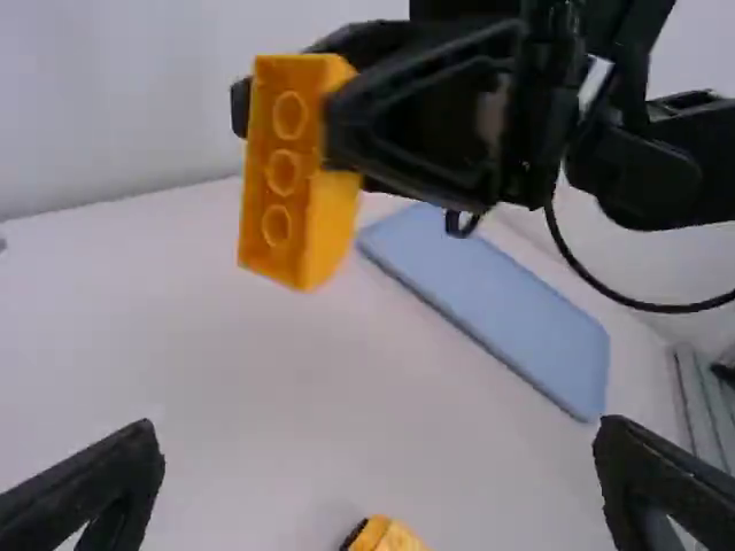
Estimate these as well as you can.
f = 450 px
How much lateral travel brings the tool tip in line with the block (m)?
left: 0.027 meters

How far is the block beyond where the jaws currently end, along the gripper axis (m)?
roughly 0.049 meters

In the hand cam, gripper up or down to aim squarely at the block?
up

